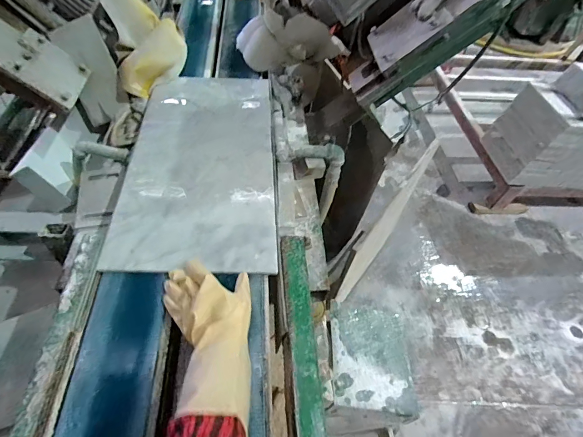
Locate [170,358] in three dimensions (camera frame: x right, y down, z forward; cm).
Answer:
(-18.1, 20.7, 49.2)

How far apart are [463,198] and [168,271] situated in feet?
5.214

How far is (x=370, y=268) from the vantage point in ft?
4.696

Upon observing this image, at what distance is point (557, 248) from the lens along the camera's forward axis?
1589 millimetres

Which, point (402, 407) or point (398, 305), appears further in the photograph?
point (398, 305)

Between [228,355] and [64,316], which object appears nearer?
[228,355]

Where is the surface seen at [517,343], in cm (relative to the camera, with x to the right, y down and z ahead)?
(79.0, 44.1, 129.7)

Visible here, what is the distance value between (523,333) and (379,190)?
30.42 inches

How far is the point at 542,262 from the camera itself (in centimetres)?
153.1

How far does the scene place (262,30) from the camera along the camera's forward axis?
90.1cm

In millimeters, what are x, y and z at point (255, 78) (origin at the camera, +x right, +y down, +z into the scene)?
(-102, -385, 941)

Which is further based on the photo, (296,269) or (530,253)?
(530,253)

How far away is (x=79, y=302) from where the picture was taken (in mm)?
514

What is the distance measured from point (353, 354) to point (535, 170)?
1114mm

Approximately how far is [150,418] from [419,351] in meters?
1.034

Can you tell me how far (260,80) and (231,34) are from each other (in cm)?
27.9

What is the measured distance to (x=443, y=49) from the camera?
0.729m

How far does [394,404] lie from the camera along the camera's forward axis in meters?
0.824

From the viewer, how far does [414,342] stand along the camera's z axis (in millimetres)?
1254

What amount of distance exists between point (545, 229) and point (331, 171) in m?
1.346

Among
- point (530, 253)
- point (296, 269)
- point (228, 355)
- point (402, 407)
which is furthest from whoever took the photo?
point (530, 253)

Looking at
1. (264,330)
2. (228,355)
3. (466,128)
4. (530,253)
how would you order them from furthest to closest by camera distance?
1. (466,128)
2. (530,253)
3. (264,330)
4. (228,355)

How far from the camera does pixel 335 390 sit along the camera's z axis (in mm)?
804
